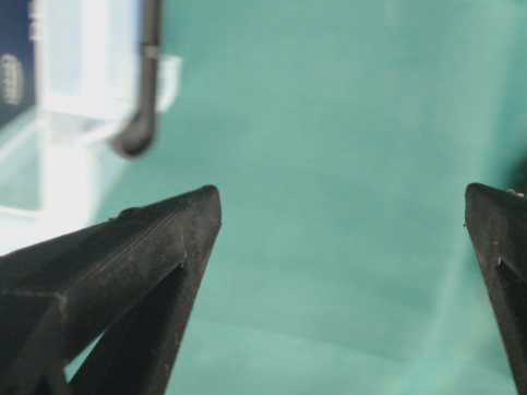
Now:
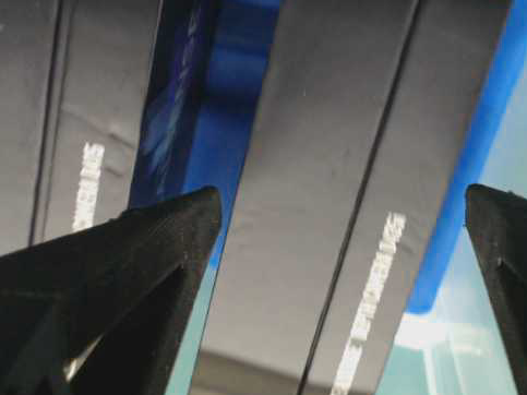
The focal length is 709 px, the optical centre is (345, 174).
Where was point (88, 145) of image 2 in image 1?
out of view
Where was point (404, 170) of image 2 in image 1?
out of view
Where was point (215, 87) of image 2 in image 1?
out of view
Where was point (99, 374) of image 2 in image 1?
on the gripper
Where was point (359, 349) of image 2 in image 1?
out of view
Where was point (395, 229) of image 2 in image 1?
out of view
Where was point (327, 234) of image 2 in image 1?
out of view
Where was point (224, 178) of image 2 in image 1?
out of view
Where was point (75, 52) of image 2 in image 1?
out of view
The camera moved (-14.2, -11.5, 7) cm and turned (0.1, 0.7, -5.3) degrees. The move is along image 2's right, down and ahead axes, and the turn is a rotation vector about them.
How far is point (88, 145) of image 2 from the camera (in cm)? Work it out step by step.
Same point in image 1: out of view, so can't triangulate
Estimated depth ~ 18.2 cm
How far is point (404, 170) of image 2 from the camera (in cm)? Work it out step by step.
Same point in image 1: out of view, so can't triangulate
Estimated depth ~ 17.9 cm
